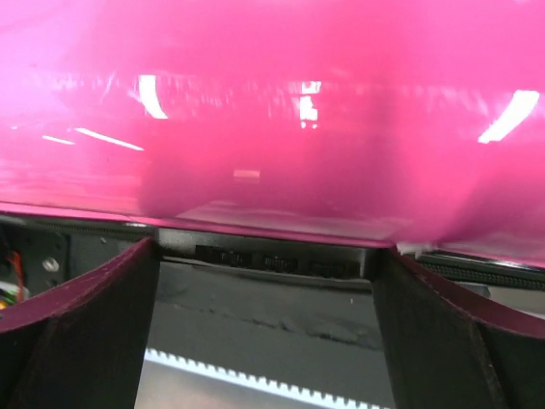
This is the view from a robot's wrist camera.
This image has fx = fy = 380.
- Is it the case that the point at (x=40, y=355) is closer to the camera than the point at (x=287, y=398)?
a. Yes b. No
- a
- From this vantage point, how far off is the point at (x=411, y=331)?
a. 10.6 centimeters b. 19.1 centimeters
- a
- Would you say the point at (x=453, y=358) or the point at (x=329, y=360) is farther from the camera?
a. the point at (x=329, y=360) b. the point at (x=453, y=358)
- a
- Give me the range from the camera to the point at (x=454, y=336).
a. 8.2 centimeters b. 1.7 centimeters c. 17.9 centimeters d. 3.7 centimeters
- a
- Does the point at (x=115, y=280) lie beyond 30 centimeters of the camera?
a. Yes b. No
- b
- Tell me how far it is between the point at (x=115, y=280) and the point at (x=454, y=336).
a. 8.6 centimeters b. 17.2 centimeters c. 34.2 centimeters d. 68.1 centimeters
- a
